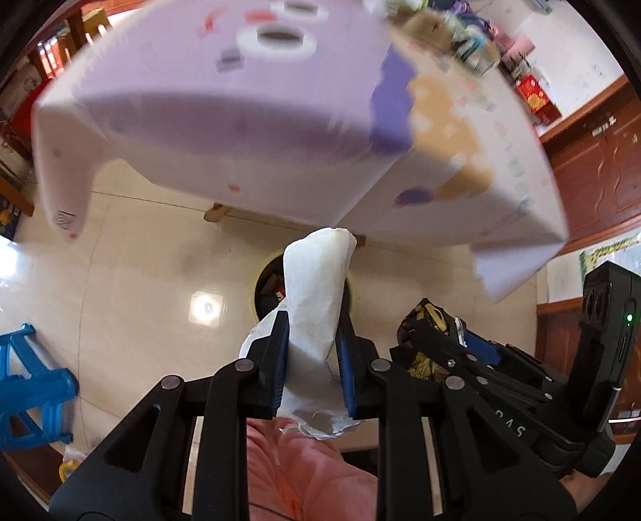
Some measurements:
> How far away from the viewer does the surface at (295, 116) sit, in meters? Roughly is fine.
Its depth is about 0.13 meters.
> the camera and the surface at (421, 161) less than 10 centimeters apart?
no
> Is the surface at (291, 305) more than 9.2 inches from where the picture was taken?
no
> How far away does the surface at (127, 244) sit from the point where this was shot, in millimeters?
About 657 millimeters from the camera.
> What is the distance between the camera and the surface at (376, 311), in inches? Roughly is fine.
About 33 inches.
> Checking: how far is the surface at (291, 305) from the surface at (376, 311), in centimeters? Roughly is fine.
roughly 80 centimeters
